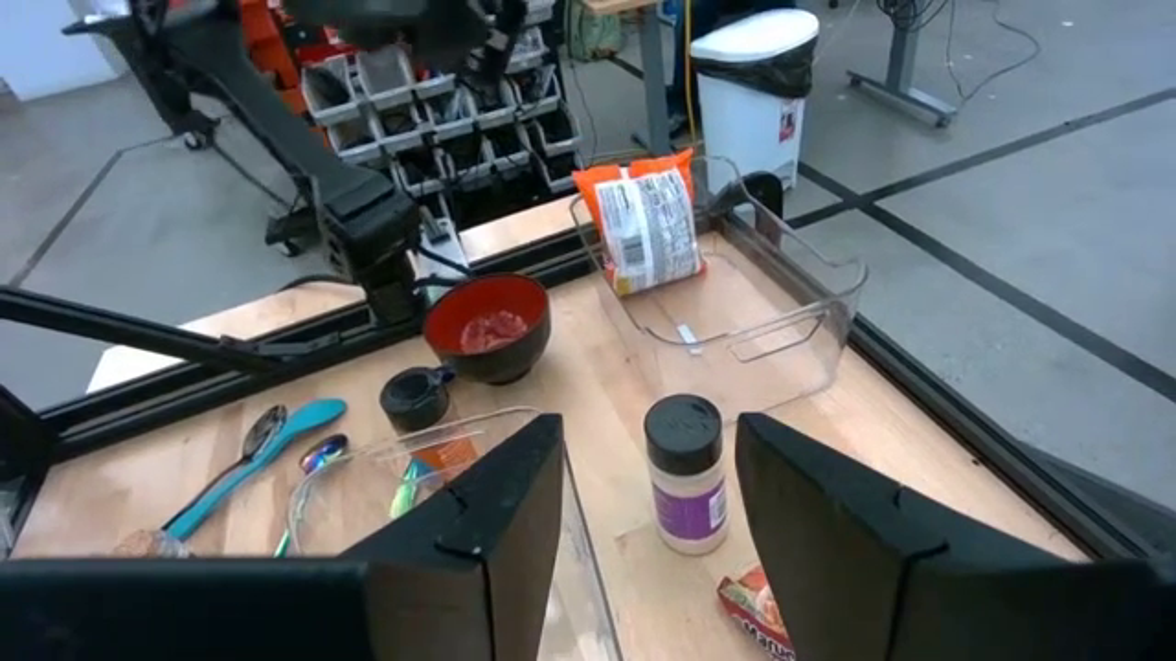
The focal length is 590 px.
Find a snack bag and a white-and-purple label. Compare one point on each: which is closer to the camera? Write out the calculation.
Snack bag: pixel (638, 195), depth ≈ 55.4 cm
White-and-purple label: pixel (691, 516), depth ≈ 36.3 cm
Comparison: 36.3 < 55.4
Answer: white-and-purple label
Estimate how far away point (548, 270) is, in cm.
65.2
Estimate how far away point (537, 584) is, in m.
0.081
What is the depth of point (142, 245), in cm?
283.6
